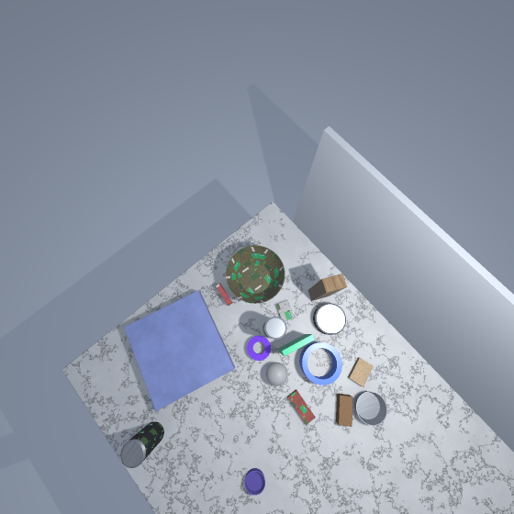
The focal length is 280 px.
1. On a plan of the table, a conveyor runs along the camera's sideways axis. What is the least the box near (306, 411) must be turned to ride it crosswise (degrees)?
37
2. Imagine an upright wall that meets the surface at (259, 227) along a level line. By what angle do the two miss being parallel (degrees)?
90
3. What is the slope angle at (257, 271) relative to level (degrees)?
0
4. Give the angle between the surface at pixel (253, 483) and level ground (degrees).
1
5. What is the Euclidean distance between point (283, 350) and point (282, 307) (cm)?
14.8
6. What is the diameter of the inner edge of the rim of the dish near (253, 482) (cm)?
4.7
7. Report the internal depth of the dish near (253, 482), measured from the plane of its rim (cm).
1.3
